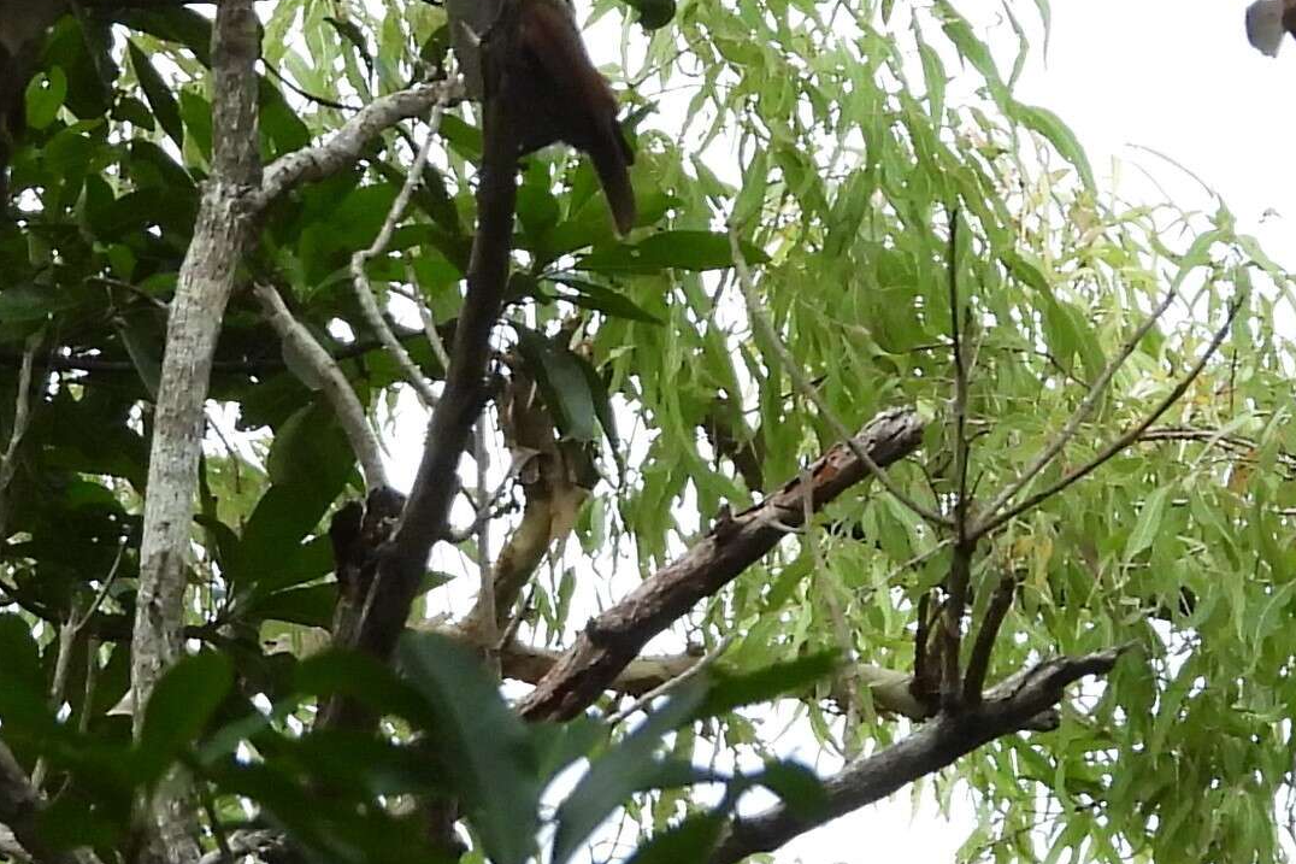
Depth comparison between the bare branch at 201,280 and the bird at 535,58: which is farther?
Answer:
the bare branch
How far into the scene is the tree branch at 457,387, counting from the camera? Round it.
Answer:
~8 ft
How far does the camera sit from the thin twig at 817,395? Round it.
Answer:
~11 ft
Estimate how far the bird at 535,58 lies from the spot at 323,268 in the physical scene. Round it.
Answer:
~4 ft
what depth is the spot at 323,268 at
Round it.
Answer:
~13 ft
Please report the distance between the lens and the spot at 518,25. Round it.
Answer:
~8 ft
